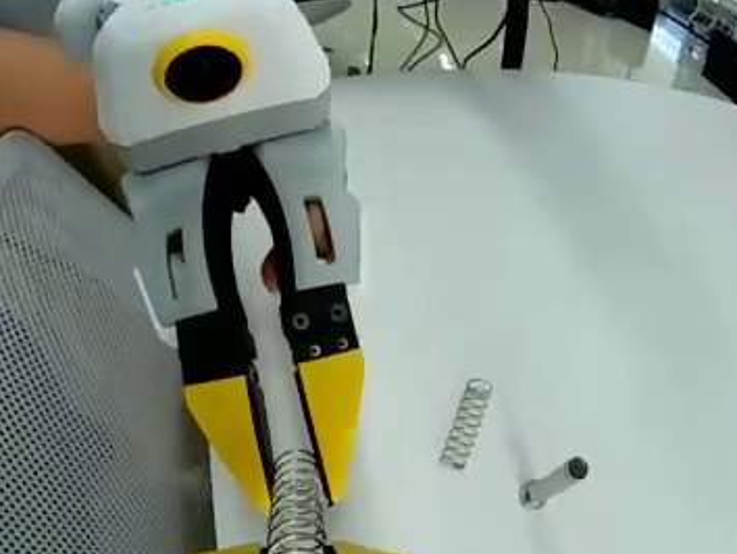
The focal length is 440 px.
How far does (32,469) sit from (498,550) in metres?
0.24

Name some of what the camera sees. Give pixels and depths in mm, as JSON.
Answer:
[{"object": "loose spring", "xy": [467, 421], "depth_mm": 244}]

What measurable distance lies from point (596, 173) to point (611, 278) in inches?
5.75

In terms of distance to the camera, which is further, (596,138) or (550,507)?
(596,138)

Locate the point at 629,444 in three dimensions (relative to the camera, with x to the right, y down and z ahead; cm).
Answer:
(17.4, 9.5, 23.4)

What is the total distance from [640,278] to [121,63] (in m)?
0.37

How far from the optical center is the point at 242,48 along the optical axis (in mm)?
108

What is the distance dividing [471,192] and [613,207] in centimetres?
14.7

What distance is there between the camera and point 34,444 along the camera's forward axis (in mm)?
150

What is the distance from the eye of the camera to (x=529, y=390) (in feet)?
0.84

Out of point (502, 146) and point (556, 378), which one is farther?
point (502, 146)

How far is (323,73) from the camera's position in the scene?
0.13 meters

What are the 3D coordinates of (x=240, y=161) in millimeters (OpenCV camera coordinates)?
(-46, -45, 158)

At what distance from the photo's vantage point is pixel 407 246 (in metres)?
0.33

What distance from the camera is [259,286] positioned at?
12.07 inches

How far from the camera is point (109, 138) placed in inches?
4.73

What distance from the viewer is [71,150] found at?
0.22 m

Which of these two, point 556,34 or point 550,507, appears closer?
point 550,507
